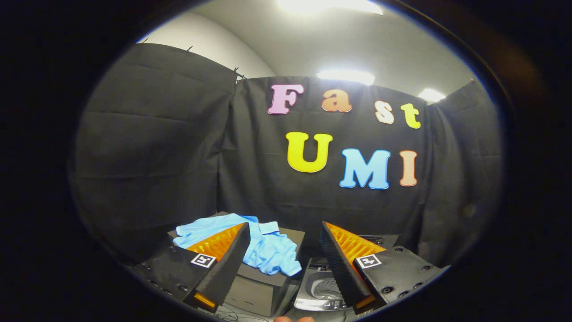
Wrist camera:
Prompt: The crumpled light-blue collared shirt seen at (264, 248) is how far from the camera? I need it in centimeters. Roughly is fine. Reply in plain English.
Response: Depth: 29 centimeters.

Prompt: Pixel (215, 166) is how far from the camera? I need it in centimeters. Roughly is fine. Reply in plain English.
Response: Depth: 92 centimeters.

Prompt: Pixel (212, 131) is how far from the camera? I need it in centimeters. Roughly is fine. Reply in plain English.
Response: Depth: 89 centimeters.

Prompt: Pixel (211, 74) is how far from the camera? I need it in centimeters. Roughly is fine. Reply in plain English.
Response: Depth: 77 centimeters.

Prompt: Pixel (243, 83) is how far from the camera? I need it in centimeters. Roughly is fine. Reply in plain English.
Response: Depth: 102 centimeters.

